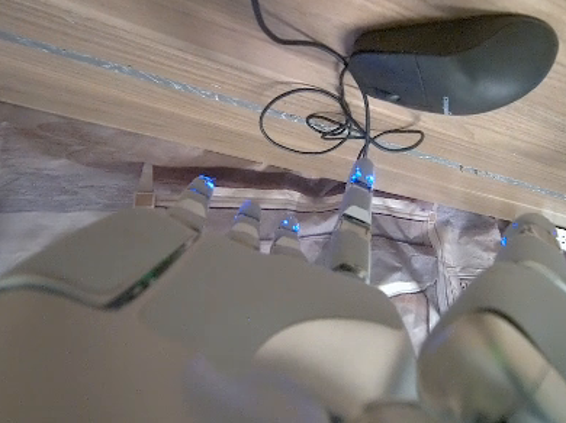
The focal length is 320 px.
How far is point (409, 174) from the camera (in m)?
0.50
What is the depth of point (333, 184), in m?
0.65
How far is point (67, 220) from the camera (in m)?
0.43
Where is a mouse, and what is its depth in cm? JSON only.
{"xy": [452, 67], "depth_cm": 15.6}
